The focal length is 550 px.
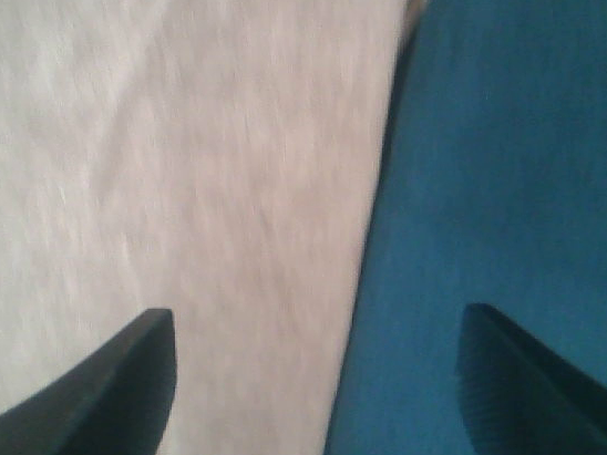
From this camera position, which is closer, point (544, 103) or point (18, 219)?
point (544, 103)

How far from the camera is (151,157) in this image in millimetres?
275

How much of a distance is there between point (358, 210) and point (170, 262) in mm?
104

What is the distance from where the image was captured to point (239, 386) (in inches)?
11.48

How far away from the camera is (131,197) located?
285 millimetres

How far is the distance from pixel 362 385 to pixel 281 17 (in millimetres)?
174

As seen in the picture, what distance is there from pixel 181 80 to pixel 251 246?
3.37 inches

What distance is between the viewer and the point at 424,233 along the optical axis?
0.242 metres

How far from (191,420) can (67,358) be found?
8.1cm

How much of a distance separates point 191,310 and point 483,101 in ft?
0.573

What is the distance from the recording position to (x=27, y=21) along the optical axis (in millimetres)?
278

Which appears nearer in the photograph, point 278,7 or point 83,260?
point 278,7

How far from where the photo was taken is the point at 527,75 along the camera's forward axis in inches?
8.43

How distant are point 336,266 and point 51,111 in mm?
166

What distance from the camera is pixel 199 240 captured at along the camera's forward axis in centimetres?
27.8

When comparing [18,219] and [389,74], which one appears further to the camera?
[18,219]

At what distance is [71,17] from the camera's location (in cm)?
27.0

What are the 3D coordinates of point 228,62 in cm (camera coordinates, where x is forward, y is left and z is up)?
(25.1, 3.4, 7.5)

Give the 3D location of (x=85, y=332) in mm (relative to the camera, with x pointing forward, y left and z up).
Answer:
(315, 121, -58)

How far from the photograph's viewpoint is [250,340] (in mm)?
283

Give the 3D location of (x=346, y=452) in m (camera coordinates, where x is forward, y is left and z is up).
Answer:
(0.281, -0.021, -0.111)
